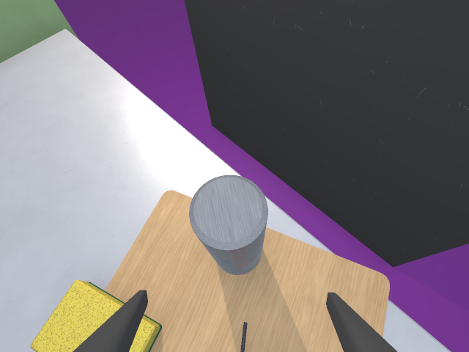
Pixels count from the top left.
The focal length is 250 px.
| lateral correction for the sponge at column 86, row 319 | left |
| the spot at pixel column 442, row 28 target offset from the jaw tips (centimeters) | right by 26.6, up by 14.1, forward by 30.6 |
| gap fingertips the can at column 231, row 221 (centimeters) | 7.1 |
| distance from fingertips to the spot at pixel column 166, row 267 (centimeters) | 21.2 |
| the spot at pixel column 75, row 191 left-right relation to gripper | left |
